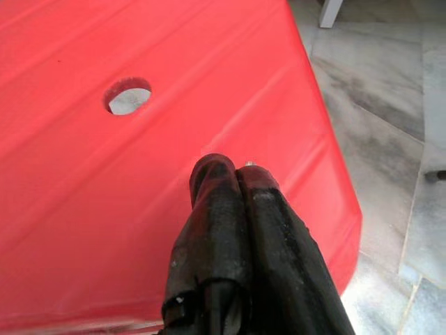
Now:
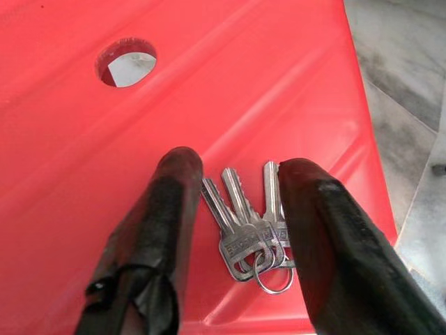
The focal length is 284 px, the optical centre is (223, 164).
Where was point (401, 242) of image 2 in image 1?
[407, 250]
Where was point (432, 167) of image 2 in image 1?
[425, 174]
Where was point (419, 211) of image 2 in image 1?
[420, 219]
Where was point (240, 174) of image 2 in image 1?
moved
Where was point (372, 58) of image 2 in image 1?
[351, 81]
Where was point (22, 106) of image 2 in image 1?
[48, 135]
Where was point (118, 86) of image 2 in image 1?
[121, 114]
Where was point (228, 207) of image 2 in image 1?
moved
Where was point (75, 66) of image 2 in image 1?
[87, 102]
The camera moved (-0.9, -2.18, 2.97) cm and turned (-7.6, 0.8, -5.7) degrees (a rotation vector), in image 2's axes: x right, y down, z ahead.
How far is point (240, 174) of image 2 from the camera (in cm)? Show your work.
In image 1: it moved, so can't triangulate
Depth ≈ 12.8 cm
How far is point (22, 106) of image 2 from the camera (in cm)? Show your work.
In image 1: (48, 135)
Lens distortion: small
Corrected for the turn = (48, 135) rotated by (7.6, -0.8, 5.7) degrees = (43, 78)
Parallax in y = 78 - 106 = -28 px
Pixels from centre = 78 - 164 = -86 px
Depth = (focal length · move down - pixels from centre · move ahead) / parallax = (284 · (-2.18) - (-86) · 2.97) / (-28) = (-619.12 - (-255.42)) / (-28) = -363.7 / (-28) = 13.0 cm
